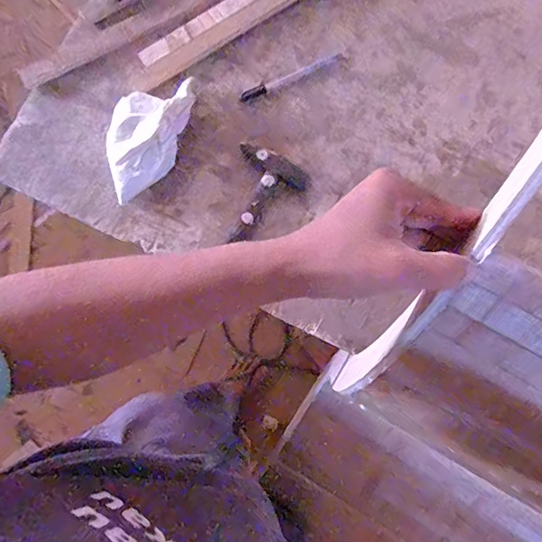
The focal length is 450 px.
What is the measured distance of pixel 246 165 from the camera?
1.938ft

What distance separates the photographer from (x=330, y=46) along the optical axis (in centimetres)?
64.2

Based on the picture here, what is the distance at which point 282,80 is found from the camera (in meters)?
0.634

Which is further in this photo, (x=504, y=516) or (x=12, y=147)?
(x=504, y=516)

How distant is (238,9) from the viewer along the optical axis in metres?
0.646

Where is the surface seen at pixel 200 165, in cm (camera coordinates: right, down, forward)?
(-9.4, -13.9, 60.0)

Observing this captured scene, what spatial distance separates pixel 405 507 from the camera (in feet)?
2.596

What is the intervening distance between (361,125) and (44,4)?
1735 mm

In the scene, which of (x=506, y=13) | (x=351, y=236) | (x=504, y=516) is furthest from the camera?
(x=504, y=516)

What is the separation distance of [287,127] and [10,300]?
17.05 inches

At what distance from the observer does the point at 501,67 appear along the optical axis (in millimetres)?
623

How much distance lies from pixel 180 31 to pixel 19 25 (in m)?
1.529

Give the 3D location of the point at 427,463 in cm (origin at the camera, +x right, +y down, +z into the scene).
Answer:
(25.9, 31.8, 75.0)

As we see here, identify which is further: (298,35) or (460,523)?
(460,523)

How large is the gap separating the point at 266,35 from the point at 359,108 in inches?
6.73

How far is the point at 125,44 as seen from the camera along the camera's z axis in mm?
642

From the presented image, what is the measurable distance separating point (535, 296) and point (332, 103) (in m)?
0.421

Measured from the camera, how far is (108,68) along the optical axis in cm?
63.7

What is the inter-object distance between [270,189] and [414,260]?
330 mm

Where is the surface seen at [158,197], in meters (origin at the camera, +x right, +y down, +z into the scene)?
(-0.148, -0.098, 0.599)

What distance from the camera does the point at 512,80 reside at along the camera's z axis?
0.616 meters

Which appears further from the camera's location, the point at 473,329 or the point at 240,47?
the point at 240,47

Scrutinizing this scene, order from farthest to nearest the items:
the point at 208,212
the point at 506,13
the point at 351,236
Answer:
the point at 506,13 > the point at 208,212 > the point at 351,236
